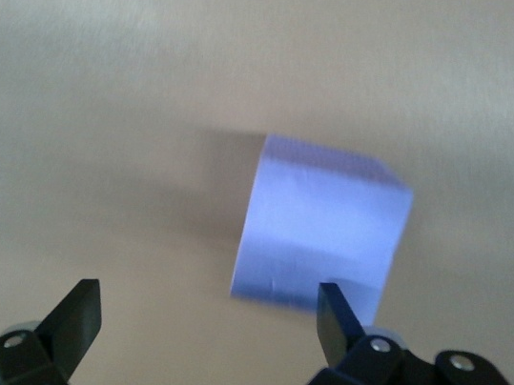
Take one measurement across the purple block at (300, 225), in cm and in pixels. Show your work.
True size ≈ 5.7 cm
Edge pixels: (247, 213), (396, 247)
Apparent size = sqrt((396 - 247)^2 + (247 - 213)^2) = 153 px
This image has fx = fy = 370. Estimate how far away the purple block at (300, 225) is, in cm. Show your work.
Depth = focal length * true size / apparent size = 370 * 5.7 / 153 = 13.8 cm
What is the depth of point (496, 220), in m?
0.188
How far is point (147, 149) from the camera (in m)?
0.204
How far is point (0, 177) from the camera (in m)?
0.220
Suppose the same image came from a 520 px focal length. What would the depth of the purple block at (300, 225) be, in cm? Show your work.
Depth = focal length * true size / apparent size = 520 * 5.7 / 153 = 19.4 cm
